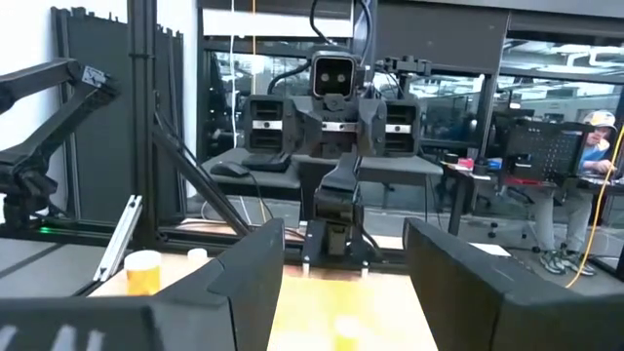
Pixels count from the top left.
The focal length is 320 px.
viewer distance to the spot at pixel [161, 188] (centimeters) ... 57.7
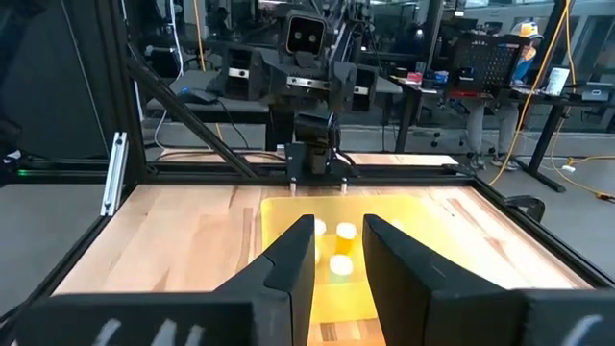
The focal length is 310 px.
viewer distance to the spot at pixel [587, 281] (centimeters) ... 45.6
